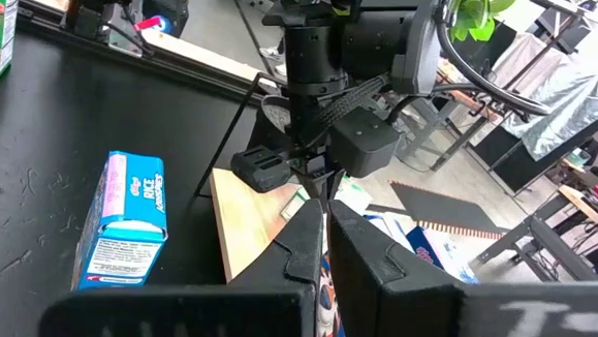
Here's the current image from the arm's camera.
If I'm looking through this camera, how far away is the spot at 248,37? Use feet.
11.8
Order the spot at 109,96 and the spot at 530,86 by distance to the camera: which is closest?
spot at 109,96
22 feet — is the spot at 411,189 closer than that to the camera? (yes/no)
yes
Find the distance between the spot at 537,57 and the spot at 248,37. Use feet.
9.6
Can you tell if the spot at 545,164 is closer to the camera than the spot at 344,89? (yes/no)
no
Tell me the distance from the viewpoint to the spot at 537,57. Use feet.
10.7
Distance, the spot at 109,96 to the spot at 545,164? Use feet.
14.4
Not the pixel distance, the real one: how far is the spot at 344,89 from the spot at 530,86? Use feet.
13.0
